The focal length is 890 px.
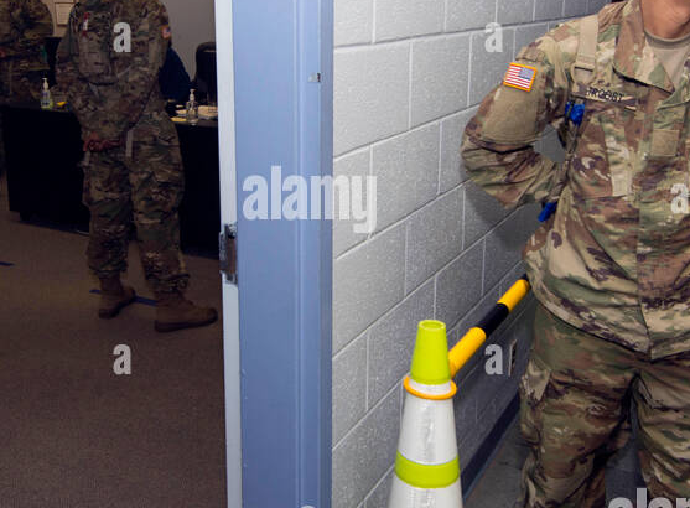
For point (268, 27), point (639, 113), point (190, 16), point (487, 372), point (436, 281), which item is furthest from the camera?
point (190, 16)

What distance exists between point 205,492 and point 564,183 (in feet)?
4.73

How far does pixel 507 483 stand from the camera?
2.76m

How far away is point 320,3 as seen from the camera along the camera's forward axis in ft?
4.75

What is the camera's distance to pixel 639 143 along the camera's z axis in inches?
69.6

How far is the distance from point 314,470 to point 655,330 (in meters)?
0.72

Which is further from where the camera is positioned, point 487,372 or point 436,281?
point 487,372

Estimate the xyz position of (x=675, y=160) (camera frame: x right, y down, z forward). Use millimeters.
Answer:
(638, -181, 1752)

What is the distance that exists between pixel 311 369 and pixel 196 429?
1.54 meters

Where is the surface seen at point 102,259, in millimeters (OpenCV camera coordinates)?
(-1133, 27, 4106)

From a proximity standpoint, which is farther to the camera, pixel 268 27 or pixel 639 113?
pixel 639 113

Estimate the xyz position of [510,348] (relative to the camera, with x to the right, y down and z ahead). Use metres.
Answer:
(0.57, 0.33, 3.12)

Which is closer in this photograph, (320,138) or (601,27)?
(320,138)

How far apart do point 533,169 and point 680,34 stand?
39 cm

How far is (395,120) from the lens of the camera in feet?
6.12

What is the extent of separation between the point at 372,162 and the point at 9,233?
14.1 ft

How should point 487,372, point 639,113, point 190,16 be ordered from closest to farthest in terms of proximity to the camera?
point 639,113, point 487,372, point 190,16

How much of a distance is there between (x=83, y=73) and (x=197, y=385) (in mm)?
1554

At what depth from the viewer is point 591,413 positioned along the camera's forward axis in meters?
1.93

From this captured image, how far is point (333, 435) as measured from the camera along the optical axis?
1745mm

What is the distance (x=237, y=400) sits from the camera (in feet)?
5.56

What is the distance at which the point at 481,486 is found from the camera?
2748 mm

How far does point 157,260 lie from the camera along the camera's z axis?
3973 mm
